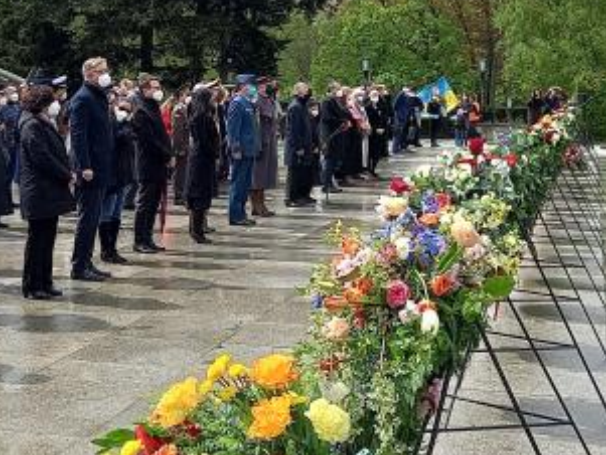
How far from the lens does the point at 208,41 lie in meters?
39.8

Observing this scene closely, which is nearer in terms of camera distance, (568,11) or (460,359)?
(460,359)

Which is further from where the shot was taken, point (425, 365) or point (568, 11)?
point (568, 11)

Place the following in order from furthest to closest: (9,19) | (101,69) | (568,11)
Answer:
1. (568,11)
2. (9,19)
3. (101,69)

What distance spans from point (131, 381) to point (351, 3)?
174 feet

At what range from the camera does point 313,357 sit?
3720 millimetres

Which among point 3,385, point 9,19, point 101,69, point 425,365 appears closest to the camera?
point 425,365

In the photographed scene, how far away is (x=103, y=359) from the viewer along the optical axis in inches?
321

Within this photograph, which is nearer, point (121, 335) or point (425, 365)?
point (425, 365)

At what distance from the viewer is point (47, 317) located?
9722 mm

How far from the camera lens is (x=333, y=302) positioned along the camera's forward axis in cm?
382

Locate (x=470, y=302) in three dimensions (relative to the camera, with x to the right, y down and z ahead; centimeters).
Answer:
(52, 24, 389)

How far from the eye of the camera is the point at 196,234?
49.7 ft

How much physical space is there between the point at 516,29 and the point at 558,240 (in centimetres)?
4046

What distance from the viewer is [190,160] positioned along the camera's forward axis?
1543cm

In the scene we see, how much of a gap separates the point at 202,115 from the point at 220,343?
7.31 meters

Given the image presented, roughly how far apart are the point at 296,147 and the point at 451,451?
45.8 feet

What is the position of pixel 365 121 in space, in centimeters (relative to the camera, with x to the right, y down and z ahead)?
(129, -221, 2500)

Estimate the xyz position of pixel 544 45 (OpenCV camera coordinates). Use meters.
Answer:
(10.57, -8.05, 53.40)

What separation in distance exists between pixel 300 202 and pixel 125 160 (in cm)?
684

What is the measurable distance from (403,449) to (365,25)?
172 feet

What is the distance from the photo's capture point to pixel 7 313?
9.84m

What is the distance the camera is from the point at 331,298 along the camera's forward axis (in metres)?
3.84
